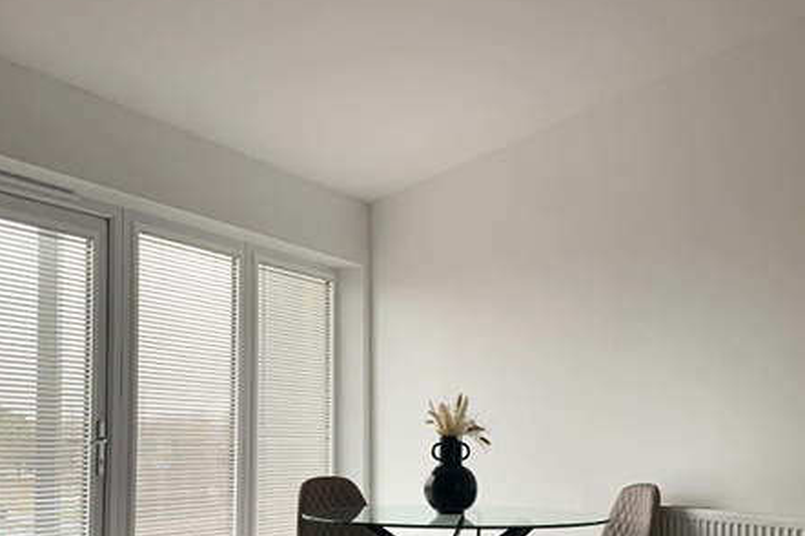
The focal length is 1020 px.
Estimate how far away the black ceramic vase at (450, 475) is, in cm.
404.7
